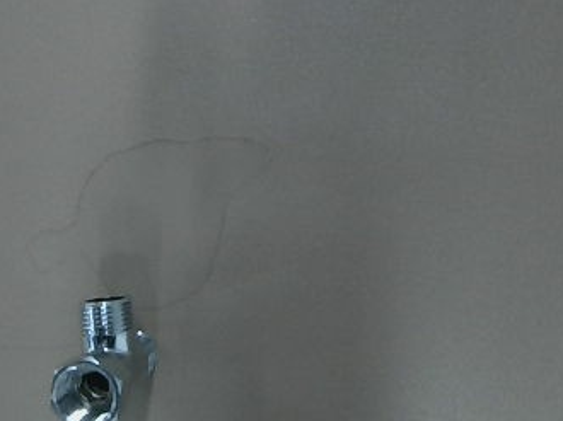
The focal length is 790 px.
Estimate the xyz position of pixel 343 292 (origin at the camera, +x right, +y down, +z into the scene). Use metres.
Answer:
(0.025, 0.032, 0.318)

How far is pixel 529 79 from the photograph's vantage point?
0.307 meters

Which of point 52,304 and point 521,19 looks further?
point 52,304

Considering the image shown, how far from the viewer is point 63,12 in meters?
0.320

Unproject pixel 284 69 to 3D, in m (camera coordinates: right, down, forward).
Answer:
(0.001, -0.057, 0.314)

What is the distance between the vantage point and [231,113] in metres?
0.317

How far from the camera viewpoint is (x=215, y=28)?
31.5 cm

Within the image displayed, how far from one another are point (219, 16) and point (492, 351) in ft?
0.561

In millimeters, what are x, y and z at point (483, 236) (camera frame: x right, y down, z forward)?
(78, 10, 312)

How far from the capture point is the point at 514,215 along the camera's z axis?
0.311 metres

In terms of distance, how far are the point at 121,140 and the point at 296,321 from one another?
0.335 feet

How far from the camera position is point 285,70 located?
0.314m

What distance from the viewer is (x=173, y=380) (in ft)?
1.068

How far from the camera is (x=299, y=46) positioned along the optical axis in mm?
313

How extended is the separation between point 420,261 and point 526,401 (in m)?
0.066

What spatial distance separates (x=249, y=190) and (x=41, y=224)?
8.9 centimetres

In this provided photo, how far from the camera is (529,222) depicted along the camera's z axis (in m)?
0.310

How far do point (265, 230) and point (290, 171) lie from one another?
26mm

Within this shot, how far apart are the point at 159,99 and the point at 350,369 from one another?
13.3cm
